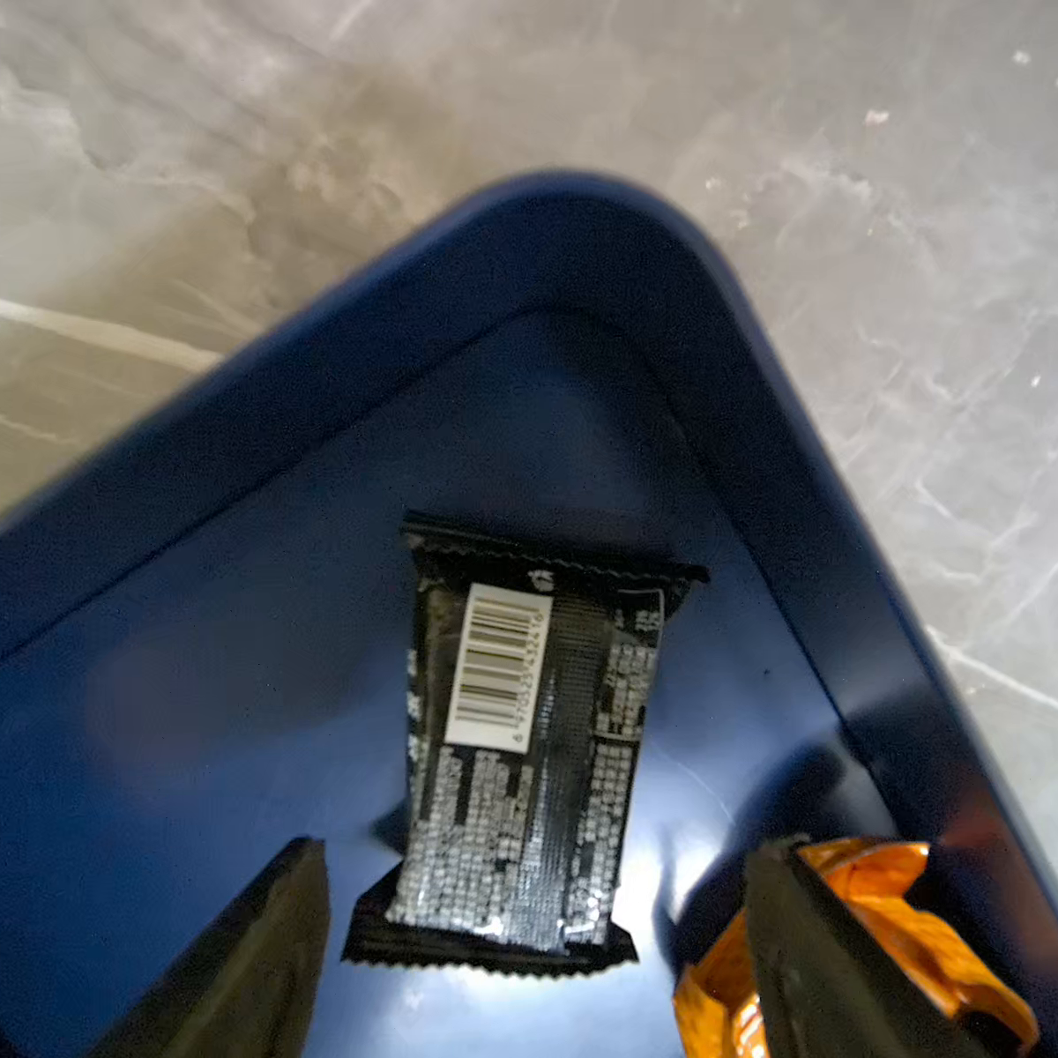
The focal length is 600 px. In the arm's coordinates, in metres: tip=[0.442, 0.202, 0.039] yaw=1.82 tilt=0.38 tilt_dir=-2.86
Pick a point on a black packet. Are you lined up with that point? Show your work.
Black packet: at (523, 723)
Where the gripper would land: (523, 822)
Error right in the image ≈ -0.001 m
Error up in the image ≈ 0.018 m
Image right, in the arm's axes = (cos(yaw), sin(yaw)) = (cos(1.82), sin(1.82)) = (-0.247, 0.969)
Image up, in the arm's axes = (-sin(yaw), cos(yaw)) = (-0.969, -0.247)
Move = error right × image right + error up × image up = -0.001 × (-0.247, 0.969) + 0.018 × (-0.969, -0.247) = (-0.017, -0.005) m
New position = tip + move = (0.442, 0.202) + (-0.017, -0.005) = (0.425, 0.197) m
Length of the move = √((-0.017)² + (-0.005)²) = 0.018 m
Lined up (within 0.02 m)? 0.018 < 0.02, so yes
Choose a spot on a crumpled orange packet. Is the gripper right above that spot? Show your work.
Crumpled orange packet: at (890, 906)
Where the gripper would land: (523, 822)
Error right in the image ≈ 0.069 m
Error up in the image ≈ -0.017 m
Image right, in the arm's axes = (cos(yaw), sin(yaw)) = (cos(1.82), sin(1.82)) = (-0.247, 0.969)
Image up, in the arm's axes = (-sin(yaw), cos(yaw)) = (-0.969, -0.247)
Move = error right × image right + error up × image up = 0.069 × (-0.247, 0.969) + (-0.017) × (-0.969, -0.247) = (-0.001, 0.071) m
New position = tip + move = (0.442, 0.202) + (-0.001, 0.071) = (0.441, 0.273) m
Length of the move = √((-0.001)² + 0.071²) = 0.071 m
Lined up (within 0.02 m)? 0.071 ≥ 0.02, so no
